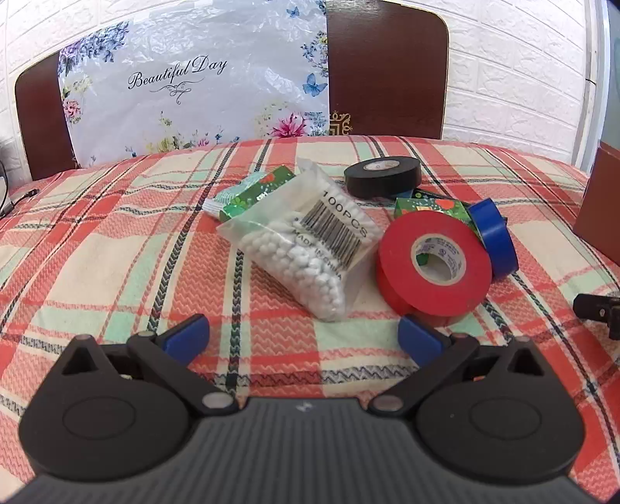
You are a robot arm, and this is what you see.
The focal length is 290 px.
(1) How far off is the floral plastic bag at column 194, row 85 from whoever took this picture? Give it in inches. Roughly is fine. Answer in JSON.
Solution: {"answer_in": 15}
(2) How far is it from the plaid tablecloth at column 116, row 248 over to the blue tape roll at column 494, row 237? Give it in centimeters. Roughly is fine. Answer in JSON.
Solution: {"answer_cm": 27}
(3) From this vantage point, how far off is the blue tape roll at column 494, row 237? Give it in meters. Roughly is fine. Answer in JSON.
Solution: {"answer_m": 0.15}
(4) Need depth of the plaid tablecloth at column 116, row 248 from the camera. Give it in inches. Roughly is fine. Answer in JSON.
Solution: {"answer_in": 8}
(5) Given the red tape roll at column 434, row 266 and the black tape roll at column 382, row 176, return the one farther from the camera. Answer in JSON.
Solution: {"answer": "black tape roll"}
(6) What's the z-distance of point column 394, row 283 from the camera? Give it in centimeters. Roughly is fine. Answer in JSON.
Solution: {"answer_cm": 15}
